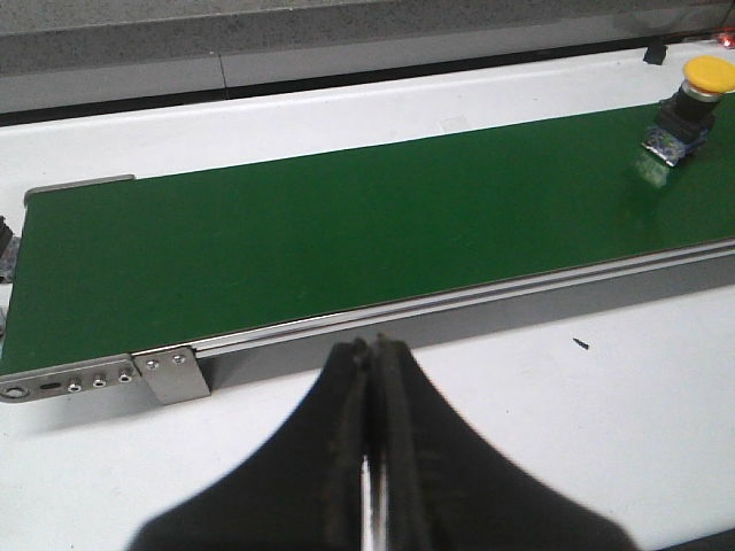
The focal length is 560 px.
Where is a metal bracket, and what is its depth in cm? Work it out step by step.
Pixel: (172, 373)
Opposite edges: (146, 380), (200, 370)
Size in pixels = sqrt((200 - 146)**2 + (380 - 370)**2) = 55 px
Actual size ~ 3.3 cm
Depth = focal length * actual size / size in pixels = 560 * 3.3 / 55 = 33.6 cm
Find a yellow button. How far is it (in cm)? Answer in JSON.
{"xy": [710, 74], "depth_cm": 40.1}
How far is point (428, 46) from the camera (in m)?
0.609
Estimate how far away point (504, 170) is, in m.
0.438
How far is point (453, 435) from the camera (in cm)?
8.2
